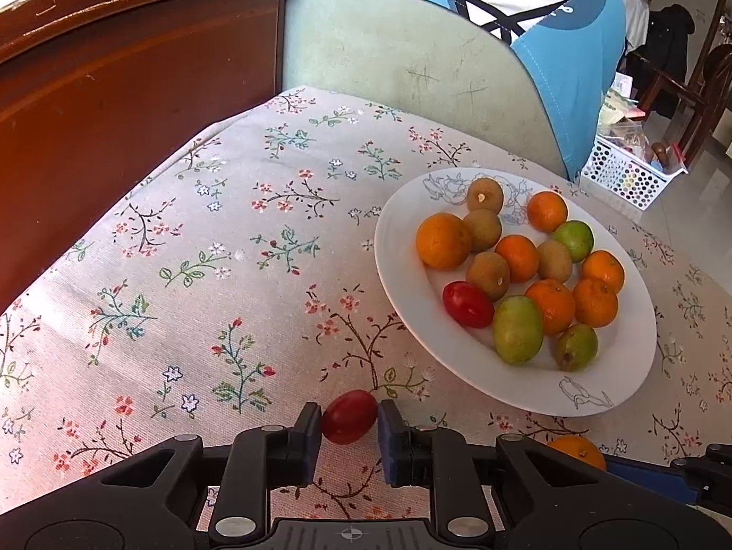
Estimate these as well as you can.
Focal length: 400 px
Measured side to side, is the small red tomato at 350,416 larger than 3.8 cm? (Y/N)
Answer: N
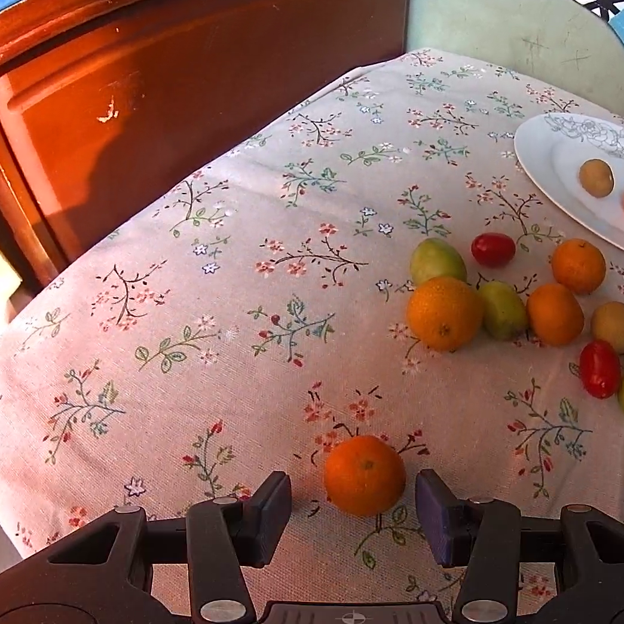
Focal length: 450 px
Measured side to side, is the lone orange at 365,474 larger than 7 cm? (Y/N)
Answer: N
